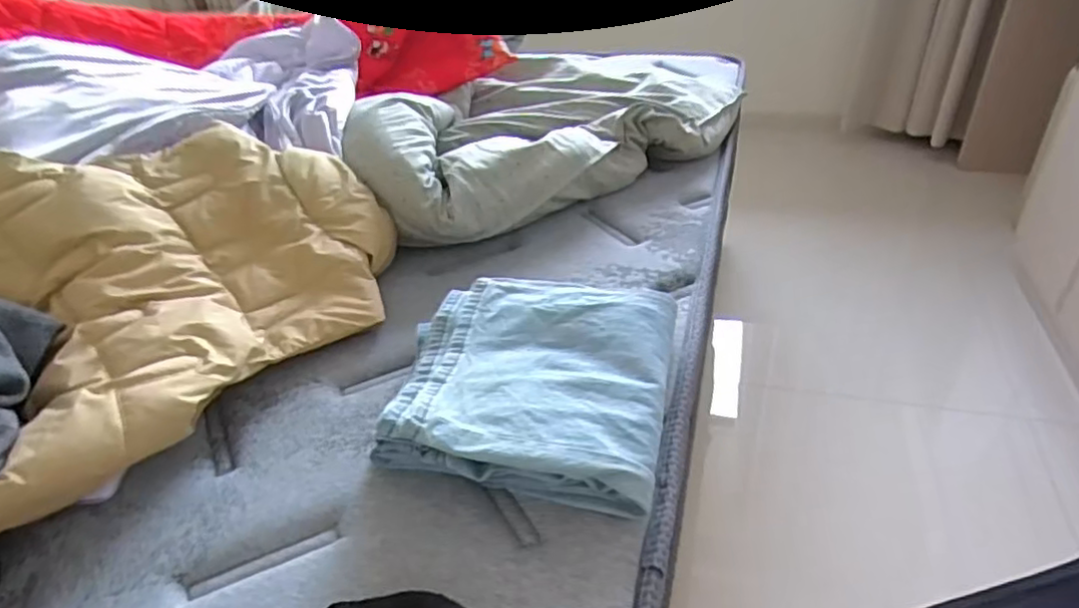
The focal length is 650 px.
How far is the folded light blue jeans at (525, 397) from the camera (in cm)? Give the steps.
Edge pixels: (381, 412), (659, 453)
Actual size ≈ 26.9 cm
Size in the image = √((659 − 381)² + (453 − 412)²) = 281 px
Depth = focal length × actual size ÷ size in the image = 650 × 26.9 ÷ 281 = 62.2 cm
